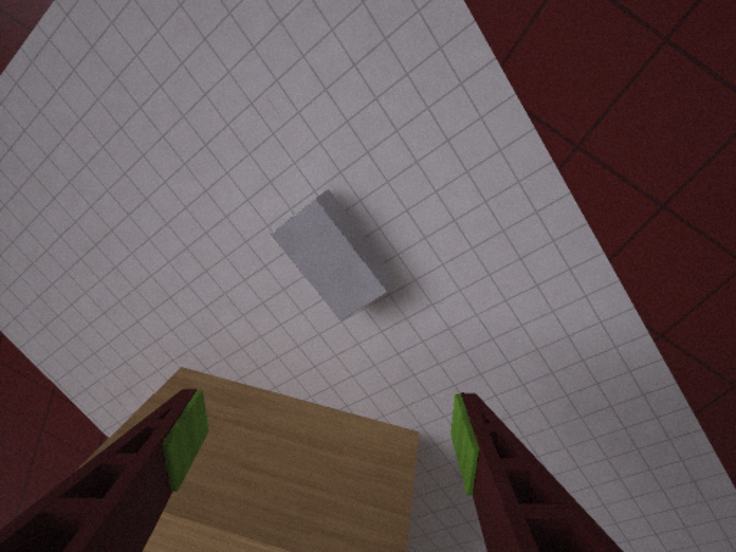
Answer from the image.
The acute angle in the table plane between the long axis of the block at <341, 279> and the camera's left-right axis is 52°.
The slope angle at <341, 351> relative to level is 0°.
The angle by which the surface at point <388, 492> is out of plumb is 0°.
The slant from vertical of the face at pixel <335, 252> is 90°.
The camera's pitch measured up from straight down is 25°.
